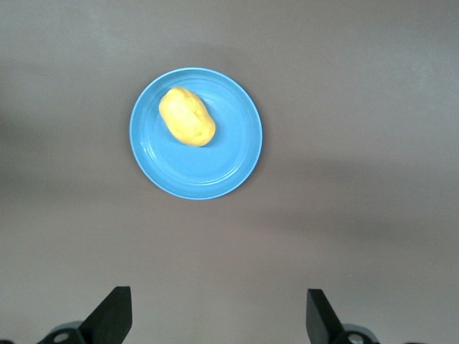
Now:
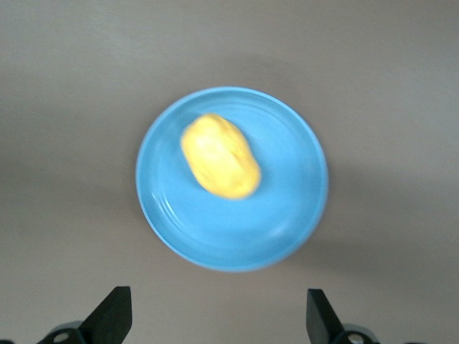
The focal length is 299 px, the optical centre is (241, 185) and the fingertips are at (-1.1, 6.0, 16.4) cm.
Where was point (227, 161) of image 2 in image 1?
[190, 118]
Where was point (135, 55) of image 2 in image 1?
[122, 49]
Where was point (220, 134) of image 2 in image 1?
[184, 99]
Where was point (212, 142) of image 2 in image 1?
[179, 105]
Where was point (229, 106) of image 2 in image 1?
[190, 81]
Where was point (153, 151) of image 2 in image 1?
[140, 117]
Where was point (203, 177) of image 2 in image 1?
[175, 130]
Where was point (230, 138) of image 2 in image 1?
[191, 102]
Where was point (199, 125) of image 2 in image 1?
[170, 94]
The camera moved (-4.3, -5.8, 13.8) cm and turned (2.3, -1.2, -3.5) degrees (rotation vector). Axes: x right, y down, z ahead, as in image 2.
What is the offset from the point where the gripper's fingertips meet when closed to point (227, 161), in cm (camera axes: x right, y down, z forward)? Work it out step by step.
Match in image 1: (190, 118)
Lens distortion: small
Without the rotation = (190, 118) rotated by (-2.3, 1.2, 3.5) degrees = (201, 128)
Parallax in y = 128 - 161 = -33 px
Pixels from centre = 128 - 185 = -57 px
Depth = (focal length · move down - pixels from centre · move ahead) / parallax = (299 · (-5.8) - (-57) · 13.8) / (-33) = (-1734.2 - (-786.6)) / (-33) = -947.6 / (-33) = 28.7 cm
Right of the camera = (x - centre x) · depth / focal length = (227 - 241) · 28.7 / 299 = -1.3 cm
Down from the camera = (y - centre y) · depth / focal length = (161 - 185) · 28.7 / 299 = -2.3 cm
Offset = (right, down, depth) - fingertips = (-1.3, -2.3, 28.7) - (-1.1, 6.0, 16.4) = (-0.2, -8.3, 12.3) cm
Between the fingers? no
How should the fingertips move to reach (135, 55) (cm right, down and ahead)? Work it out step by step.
Match in image 1: (122, 49)
Lens distortion: small
Without the rotation = (122, 49) rotated by (-2.3, 1.2, 3.5) degrees = (139, 58)
Parallax in x = 139 - 135 = 4 px, too small to triangulate
Depth ≈ 30.6 cm
Right of the camera ≈ -10.9 cm
Down from the camera ≈ -13.5 cm
Offset = (right, down, depth) - fingertips = (-10.9, -13.5, 30.6) - (-1.1, 6.0, 16.4) = (-9.8, -19.5, 14.2) cm
Between the fingers? no
